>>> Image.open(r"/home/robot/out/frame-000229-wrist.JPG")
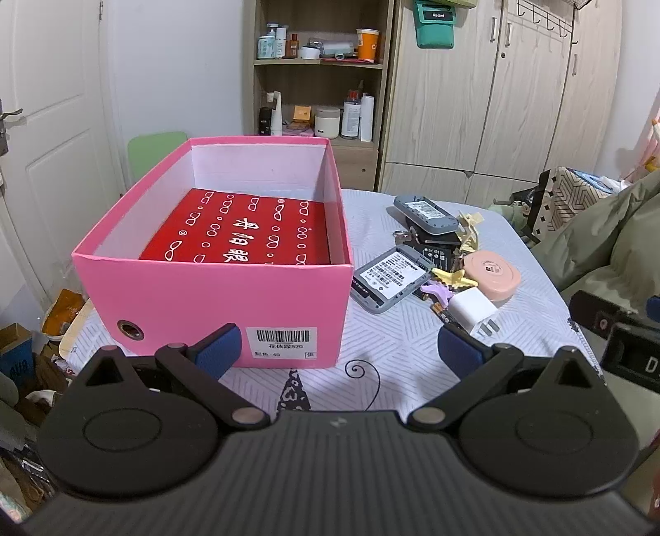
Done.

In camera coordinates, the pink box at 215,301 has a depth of 18.3 centimeters.
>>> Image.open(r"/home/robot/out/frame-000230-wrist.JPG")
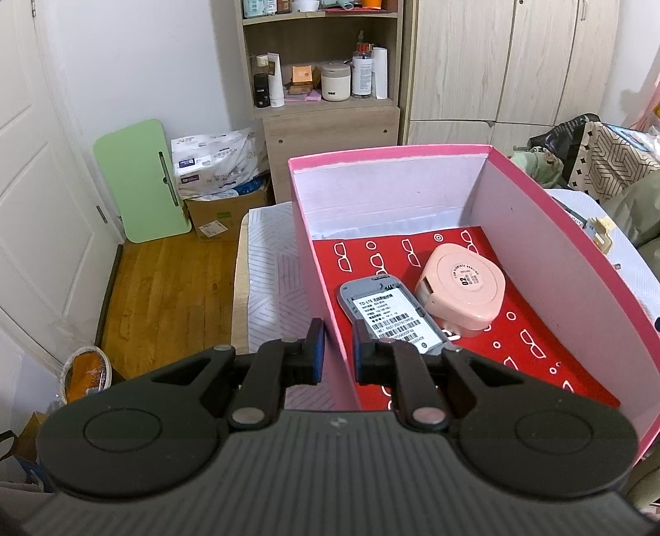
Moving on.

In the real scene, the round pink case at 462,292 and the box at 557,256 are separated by 9.6 centimeters, point to point.
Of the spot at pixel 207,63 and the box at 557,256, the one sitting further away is the spot at pixel 207,63.
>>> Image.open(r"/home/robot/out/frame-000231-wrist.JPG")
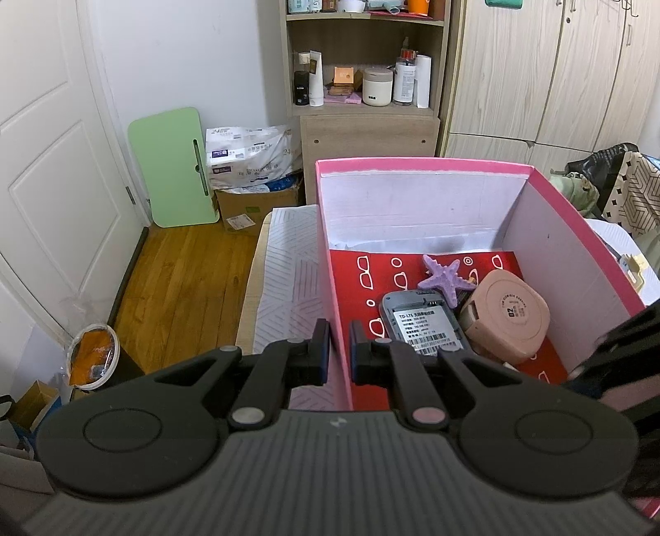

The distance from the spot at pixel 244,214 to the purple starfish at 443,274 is 114.2 centimeters.
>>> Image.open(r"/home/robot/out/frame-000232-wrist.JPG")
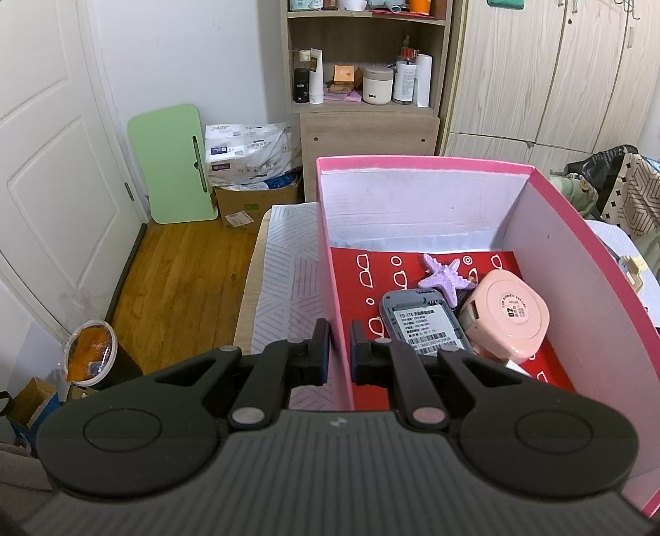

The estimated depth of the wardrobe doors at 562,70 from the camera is 69.2 centimeters.
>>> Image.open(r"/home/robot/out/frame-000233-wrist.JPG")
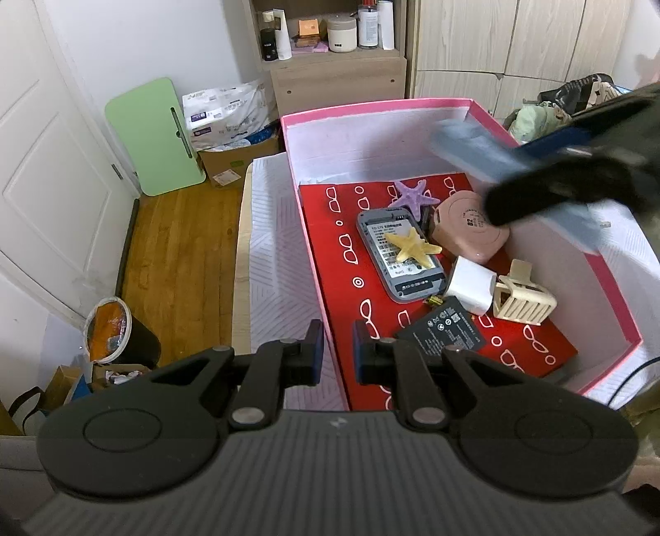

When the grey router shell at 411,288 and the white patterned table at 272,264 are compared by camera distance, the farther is the white patterned table.
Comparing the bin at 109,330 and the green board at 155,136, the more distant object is the green board.
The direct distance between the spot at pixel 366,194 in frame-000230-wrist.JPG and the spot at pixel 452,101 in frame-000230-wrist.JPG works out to 86.2 centimeters.
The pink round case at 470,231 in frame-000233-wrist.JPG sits 27.2 centimeters from the camera.
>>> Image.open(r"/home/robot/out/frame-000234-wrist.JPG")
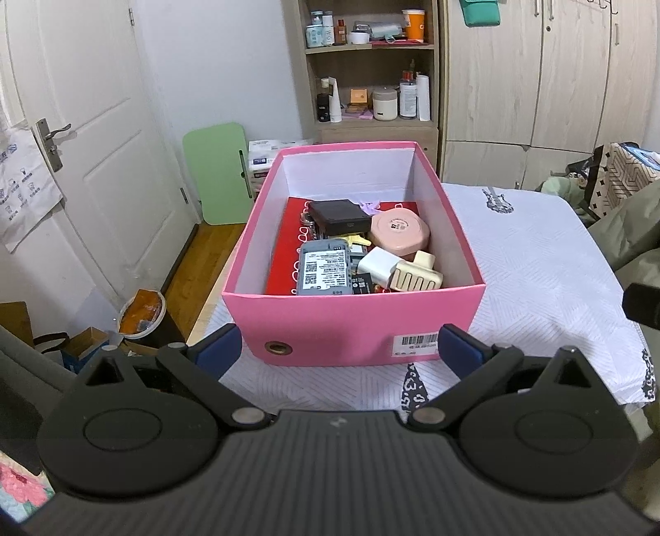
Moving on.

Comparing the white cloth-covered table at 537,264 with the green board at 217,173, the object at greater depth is the green board.
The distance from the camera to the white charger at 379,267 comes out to 35.1 centimeters.
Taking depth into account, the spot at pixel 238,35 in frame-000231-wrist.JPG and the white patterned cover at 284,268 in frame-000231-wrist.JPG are 109.7 centimeters apart.
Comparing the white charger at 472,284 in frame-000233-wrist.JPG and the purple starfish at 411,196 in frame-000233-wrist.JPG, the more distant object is the purple starfish.
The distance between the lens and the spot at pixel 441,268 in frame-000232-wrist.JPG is 24.9 centimeters.
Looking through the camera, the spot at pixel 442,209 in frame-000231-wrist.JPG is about 26.5 centimeters away.
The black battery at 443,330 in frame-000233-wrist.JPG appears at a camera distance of 22.9 centimeters.
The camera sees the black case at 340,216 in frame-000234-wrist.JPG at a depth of 38.5 centimeters.
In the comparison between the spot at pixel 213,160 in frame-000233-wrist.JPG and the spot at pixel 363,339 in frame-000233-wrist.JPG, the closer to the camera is the spot at pixel 363,339 in frame-000233-wrist.JPG.
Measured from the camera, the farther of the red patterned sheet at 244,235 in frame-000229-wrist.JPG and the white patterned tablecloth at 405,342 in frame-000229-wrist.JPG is the red patterned sheet.
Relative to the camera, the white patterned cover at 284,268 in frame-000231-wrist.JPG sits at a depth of 29.1 centimeters.
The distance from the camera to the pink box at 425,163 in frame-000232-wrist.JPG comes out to 23.5 centimeters.
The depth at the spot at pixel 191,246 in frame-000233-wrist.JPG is 122.0 centimeters.
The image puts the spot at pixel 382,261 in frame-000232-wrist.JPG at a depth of 26.6 centimeters.
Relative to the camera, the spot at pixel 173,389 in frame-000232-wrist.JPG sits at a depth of 6.3 centimeters.
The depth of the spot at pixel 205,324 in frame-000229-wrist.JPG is 19.6 centimeters.
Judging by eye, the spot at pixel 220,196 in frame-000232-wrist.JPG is 121.0 centimeters from the camera.
